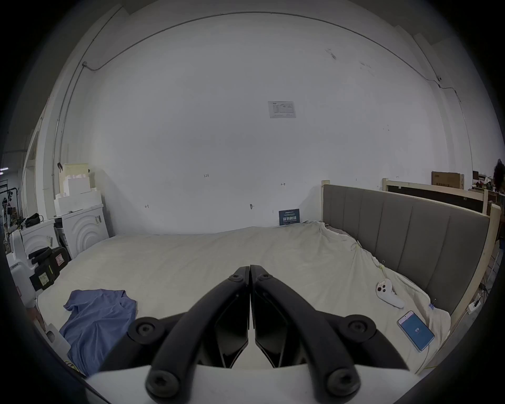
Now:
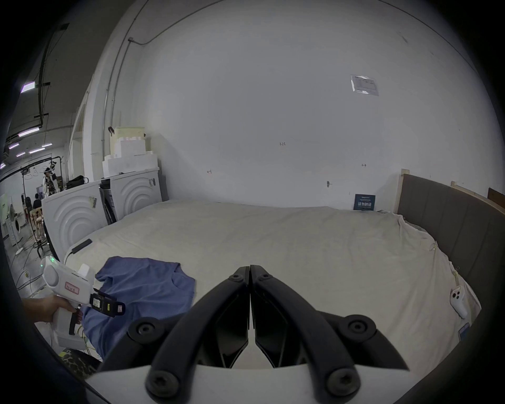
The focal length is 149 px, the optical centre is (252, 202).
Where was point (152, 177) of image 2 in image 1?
[97, 214]
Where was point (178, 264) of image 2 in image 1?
[124, 291]
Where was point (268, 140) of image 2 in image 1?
[194, 173]
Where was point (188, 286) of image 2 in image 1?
[131, 306]
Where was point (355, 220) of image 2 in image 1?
[277, 235]
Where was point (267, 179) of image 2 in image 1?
[197, 209]
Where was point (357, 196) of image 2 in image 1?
[280, 212]
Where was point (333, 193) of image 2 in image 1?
[256, 213]
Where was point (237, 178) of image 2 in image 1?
[171, 210]
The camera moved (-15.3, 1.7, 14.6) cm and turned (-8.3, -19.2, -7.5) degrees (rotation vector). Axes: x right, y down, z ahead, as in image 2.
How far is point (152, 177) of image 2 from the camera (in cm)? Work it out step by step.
Same point in image 1: (97, 214)
Lens distortion: too large to triangulate
Depth by eye ~ 127.5 cm
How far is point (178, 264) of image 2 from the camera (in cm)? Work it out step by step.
Same point in image 1: (124, 291)
Lens distortion: too large to triangulate
Depth by eye ~ 46.8 cm
